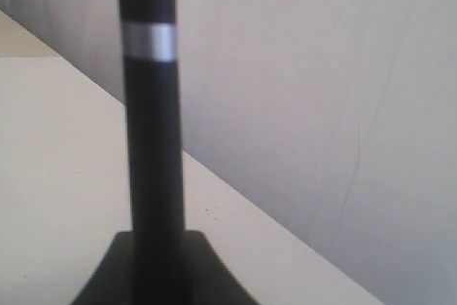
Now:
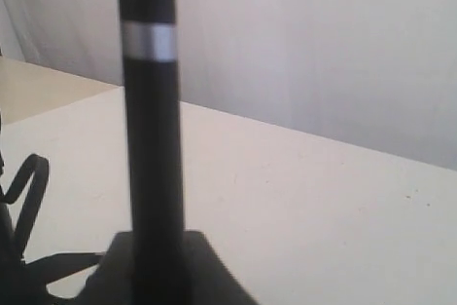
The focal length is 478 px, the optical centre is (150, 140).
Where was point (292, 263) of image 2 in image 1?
[100, 231]
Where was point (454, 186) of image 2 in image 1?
[244, 215]
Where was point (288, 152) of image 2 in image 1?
hidden
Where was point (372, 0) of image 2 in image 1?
[256, 61]
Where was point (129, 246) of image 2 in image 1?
on the gripper
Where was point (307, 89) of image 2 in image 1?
[199, 112]
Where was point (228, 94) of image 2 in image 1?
hidden
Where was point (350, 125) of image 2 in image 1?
[219, 151]
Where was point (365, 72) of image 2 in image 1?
[238, 114]
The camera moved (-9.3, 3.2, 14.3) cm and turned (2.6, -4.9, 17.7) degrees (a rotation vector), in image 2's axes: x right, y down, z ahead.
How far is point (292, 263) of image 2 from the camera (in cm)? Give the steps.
In image 1: (100, 231)
Lens distortion: small
Without the rotation = (100, 231) rotated by (-2.6, 4.9, -17.7) degrees = (174, 258)
Parallax in x = 174 - 292 = -118 px
Pixels from centre = 174 - 150 = 24 px
Depth = (focal length * move right - pixels from centre * move ahead) / parallax = (478 * (-9.3) - 24 * 14.3) / (-118) = (-4445.4 - 343.2) / (-118) = -4788.6 / (-118) = 40.6 cm
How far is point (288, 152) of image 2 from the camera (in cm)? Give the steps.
In image 1: hidden, so can't triangulate
Estimated depth ≈ 61.0 cm
